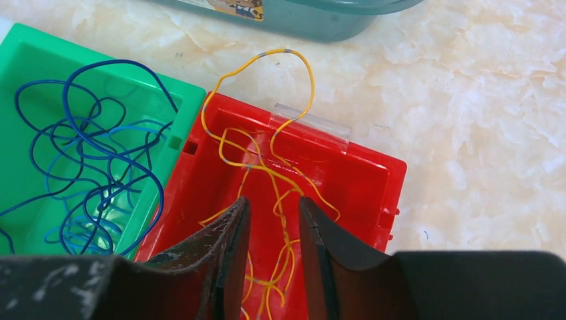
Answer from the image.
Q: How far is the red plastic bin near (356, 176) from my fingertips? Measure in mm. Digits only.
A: 54
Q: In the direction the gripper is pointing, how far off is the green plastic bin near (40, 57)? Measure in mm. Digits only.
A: 74
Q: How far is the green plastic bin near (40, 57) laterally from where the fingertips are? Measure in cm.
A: left: 13.7
